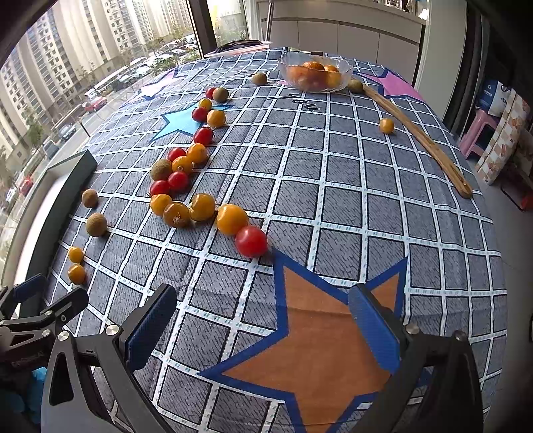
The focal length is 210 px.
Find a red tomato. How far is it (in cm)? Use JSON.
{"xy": [251, 241], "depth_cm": 13.3}
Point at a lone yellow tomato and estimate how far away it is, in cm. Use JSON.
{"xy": [386, 125], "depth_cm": 19.3}
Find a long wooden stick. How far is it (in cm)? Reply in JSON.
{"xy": [423, 140], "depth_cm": 18.3}
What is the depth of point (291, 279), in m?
0.133
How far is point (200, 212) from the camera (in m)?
0.153
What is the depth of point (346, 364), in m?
0.099
